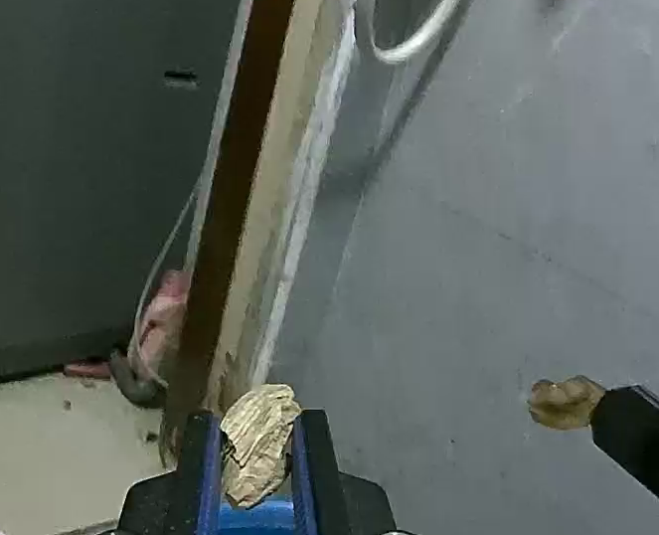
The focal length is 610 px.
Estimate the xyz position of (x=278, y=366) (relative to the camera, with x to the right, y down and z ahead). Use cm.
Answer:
(-7.5, 15.0, 91.5)

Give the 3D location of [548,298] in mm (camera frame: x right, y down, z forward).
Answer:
(251, 35, 667)

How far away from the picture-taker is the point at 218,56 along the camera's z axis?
1.06m

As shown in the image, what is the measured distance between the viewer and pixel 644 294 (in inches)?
23.01

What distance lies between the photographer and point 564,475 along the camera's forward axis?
2.142 feet

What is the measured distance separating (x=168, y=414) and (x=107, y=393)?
0.19 meters

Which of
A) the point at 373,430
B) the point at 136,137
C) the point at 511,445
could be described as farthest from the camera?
the point at 136,137

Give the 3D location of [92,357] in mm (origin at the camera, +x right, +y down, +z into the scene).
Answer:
(-474, 183, 1157)

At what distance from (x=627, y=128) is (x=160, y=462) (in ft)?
2.90

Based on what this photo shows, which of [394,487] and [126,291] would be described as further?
[126,291]

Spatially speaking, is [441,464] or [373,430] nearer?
[441,464]

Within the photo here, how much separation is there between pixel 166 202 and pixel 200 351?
0.33 m

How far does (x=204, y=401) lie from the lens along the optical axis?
3.016 feet

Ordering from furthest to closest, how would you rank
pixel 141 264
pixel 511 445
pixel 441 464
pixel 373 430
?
pixel 141 264 → pixel 373 430 → pixel 441 464 → pixel 511 445

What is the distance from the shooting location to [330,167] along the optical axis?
79.9 centimetres

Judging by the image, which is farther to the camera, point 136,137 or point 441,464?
point 136,137

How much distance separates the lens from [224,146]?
0.84 meters

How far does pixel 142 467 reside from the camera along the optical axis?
0.97m

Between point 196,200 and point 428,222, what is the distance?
1.748 feet

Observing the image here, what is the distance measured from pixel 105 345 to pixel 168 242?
0.819 ft

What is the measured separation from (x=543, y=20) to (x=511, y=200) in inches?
8.49

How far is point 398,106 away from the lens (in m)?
0.80

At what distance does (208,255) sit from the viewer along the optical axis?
34.74 inches
